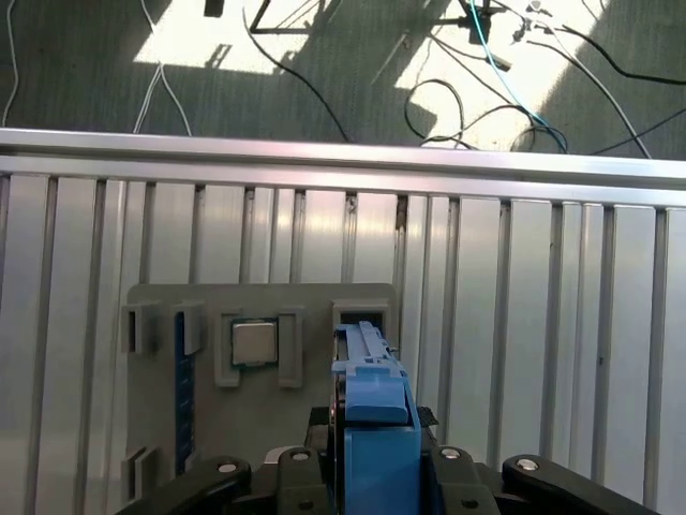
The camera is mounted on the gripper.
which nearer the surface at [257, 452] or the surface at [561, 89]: the surface at [257, 452]
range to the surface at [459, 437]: 32.6 cm
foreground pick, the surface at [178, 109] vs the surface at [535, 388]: the surface at [535, 388]
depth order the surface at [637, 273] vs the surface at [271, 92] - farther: the surface at [271, 92]
